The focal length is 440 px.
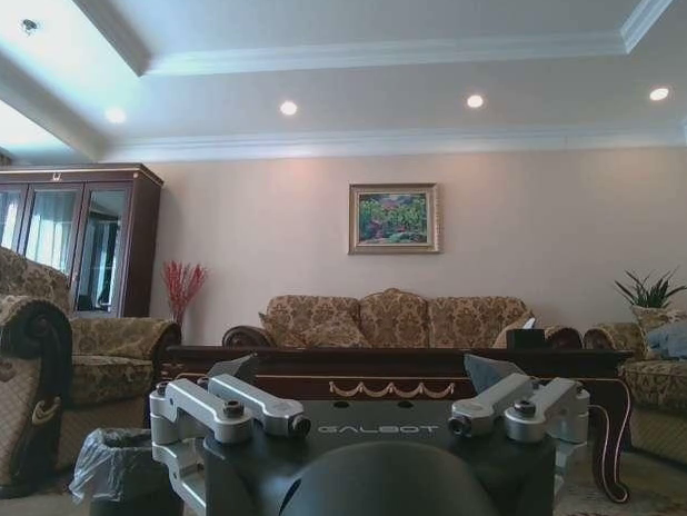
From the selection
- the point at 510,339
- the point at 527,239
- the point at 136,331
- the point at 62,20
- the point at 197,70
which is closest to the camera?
the point at 510,339

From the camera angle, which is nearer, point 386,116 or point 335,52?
point 335,52

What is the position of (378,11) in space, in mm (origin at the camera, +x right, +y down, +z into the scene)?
(226, -1594, 2817)

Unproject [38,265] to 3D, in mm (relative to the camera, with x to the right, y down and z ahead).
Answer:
(-1632, 39, 2295)

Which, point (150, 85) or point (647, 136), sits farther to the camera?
point (647, 136)

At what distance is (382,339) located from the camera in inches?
129.12

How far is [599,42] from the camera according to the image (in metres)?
2.988

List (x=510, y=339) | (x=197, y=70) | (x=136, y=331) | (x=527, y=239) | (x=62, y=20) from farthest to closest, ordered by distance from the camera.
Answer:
(x=527, y=239), (x=197, y=70), (x=62, y=20), (x=136, y=331), (x=510, y=339)

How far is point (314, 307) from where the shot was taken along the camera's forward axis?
11.403 feet

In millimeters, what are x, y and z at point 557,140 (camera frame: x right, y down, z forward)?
(1930, -1059, 3924)

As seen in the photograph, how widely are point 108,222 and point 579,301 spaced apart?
4.049 m

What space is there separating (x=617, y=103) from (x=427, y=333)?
247.4cm

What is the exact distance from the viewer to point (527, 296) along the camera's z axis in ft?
11.991

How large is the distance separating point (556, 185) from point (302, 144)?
91.54 inches

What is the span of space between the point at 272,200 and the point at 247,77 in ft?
3.682

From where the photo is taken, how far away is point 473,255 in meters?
3.771

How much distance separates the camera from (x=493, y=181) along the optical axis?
12.795 feet

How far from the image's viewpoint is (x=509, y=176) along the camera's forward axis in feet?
12.786

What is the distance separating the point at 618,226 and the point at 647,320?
1723 millimetres

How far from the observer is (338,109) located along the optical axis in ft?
12.176

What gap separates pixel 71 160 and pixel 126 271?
1.525 metres

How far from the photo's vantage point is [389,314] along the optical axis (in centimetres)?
342.2
